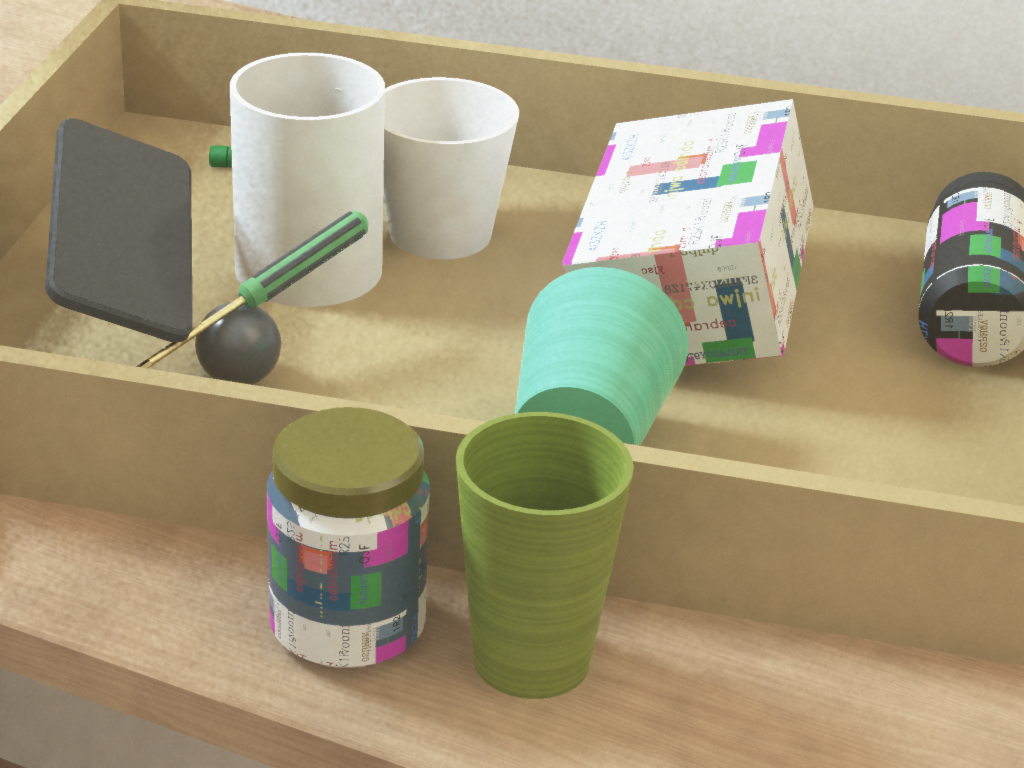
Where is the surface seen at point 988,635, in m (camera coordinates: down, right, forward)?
(0.109, 0.206, 0.928)

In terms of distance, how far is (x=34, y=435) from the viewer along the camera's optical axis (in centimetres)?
98.0

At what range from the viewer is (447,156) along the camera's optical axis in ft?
3.777

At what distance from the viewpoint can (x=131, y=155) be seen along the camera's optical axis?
1.122m

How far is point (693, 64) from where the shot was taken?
4.748 ft

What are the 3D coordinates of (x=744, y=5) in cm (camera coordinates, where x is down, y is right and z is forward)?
(-24.8, 15.3, 141.0)

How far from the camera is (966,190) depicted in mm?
1172

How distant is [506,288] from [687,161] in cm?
12.1

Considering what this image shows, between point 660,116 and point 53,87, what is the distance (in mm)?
349

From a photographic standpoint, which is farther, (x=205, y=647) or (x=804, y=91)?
(x=804, y=91)

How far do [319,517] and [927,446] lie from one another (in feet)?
1.138

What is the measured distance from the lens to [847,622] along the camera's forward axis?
94.0 centimetres

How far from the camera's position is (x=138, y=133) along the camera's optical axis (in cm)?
131.0

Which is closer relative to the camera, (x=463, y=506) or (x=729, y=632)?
(x=463, y=506)

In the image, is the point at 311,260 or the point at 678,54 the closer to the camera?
the point at 311,260

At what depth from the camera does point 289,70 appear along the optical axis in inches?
45.51

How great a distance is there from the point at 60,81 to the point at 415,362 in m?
0.285
